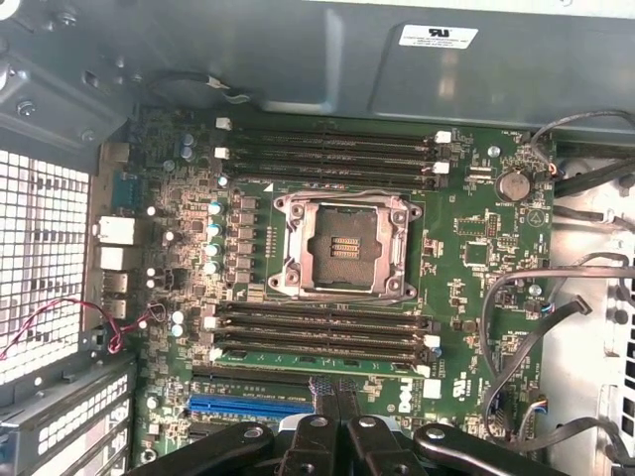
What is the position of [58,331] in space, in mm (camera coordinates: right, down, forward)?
(-151, 52, 225)

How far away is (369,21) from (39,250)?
0.654ft

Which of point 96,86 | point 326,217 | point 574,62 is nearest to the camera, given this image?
point 574,62

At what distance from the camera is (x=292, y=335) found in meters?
0.276

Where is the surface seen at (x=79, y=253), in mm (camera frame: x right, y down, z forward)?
(-147, 7, 241)

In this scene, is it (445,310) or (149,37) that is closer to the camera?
(149,37)

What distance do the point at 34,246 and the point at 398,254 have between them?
21.5 centimetres

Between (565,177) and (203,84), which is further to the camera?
(565,177)

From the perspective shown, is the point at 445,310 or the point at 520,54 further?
the point at 445,310

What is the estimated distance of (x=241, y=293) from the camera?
27.9 centimetres

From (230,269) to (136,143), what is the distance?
4.44 inches

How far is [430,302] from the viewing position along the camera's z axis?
275mm

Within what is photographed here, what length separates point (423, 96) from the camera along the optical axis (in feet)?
0.769

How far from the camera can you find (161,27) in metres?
0.176

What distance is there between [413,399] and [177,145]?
0.814ft

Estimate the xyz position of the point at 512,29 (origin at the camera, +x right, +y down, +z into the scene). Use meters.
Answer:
(0.079, -0.086, 0.156)

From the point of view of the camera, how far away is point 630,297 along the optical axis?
27.5 centimetres

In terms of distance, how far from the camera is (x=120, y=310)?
0.875ft

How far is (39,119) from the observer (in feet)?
0.598

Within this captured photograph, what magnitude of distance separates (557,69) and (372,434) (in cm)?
18.9

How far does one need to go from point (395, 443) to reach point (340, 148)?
8.61 inches

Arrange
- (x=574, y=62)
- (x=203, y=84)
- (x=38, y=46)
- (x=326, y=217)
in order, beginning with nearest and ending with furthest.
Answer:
1. (x=38, y=46)
2. (x=574, y=62)
3. (x=203, y=84)
4. (x=326, y=217)

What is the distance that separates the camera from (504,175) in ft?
0.883
